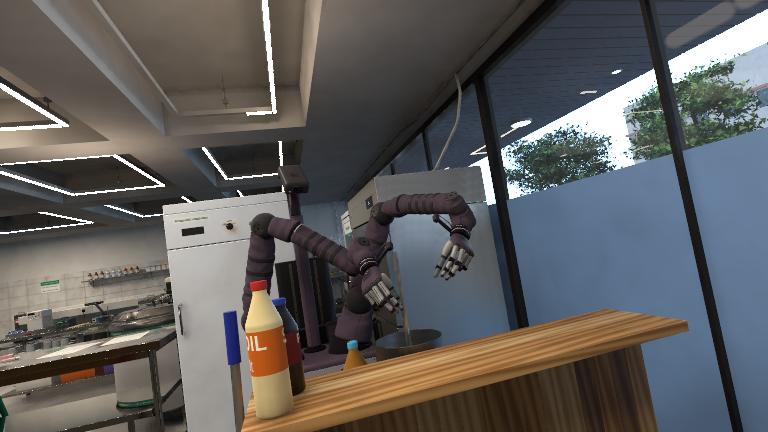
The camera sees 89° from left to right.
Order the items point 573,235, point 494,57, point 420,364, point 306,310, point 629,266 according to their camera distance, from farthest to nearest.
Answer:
point 494,57
point 573,235
point 629,266
point 306,310
point 420,364

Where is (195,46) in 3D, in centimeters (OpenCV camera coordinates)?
(-127.1, -114.3, 264.7)

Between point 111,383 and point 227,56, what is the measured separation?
5032 mm

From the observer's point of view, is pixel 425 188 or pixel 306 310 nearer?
pixel 306 310

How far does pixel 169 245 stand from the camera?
221.4 cm

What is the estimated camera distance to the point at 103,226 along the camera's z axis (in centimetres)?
712.2

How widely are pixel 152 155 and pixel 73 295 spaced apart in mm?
5689

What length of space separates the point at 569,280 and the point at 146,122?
9.899 ft

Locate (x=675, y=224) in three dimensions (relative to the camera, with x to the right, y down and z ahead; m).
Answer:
(1.182, 0.034, 1.591)

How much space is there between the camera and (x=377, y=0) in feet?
6.062

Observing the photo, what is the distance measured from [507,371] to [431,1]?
1.761 m

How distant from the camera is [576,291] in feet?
7.202

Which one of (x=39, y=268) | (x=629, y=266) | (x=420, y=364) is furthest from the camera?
(x=39, y=268)

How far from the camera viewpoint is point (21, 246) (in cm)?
726.8

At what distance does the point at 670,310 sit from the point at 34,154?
432.3 centimetres

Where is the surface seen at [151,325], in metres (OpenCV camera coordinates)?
(-2.015, 0.949, 3.402)

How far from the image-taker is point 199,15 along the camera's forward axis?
233.7cm

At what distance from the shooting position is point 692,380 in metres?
1.609

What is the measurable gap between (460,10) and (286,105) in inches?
73.60

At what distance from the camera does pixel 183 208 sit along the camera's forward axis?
226.0 cm

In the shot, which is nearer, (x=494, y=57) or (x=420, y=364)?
(x=420, y=364)

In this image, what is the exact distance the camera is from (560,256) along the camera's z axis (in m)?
2.285

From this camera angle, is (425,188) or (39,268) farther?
(39,268)
